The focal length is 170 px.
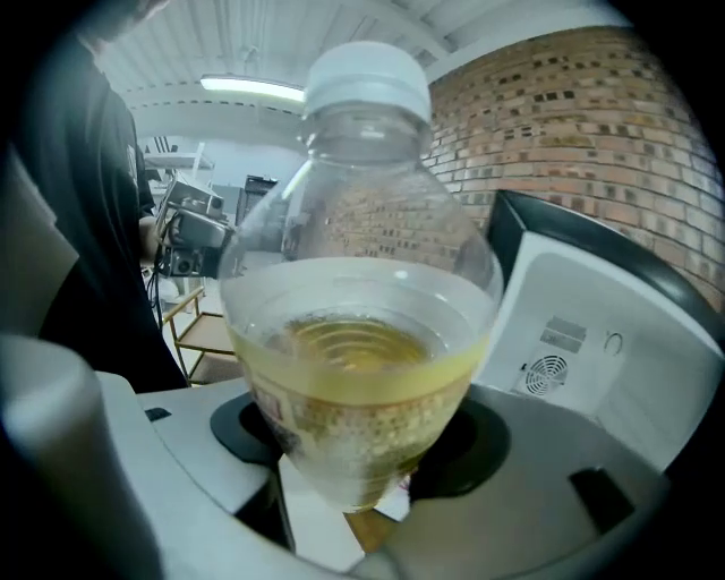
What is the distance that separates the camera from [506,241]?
7.9cm

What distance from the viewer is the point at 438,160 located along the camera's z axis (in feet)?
2.560

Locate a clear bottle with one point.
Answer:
(364,340)

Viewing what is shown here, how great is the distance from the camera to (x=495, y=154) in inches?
19.97

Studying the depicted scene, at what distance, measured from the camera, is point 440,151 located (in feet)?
2.524

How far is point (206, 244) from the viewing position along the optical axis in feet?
0.486

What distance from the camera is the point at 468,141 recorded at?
60.8 centimetres

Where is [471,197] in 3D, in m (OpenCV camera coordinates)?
(0.494, -0.393, 0.635)

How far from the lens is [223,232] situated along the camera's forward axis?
14.7 cm

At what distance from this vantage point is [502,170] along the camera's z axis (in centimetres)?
49.7

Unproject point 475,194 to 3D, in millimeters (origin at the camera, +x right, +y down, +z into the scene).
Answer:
(505, -404, 619)
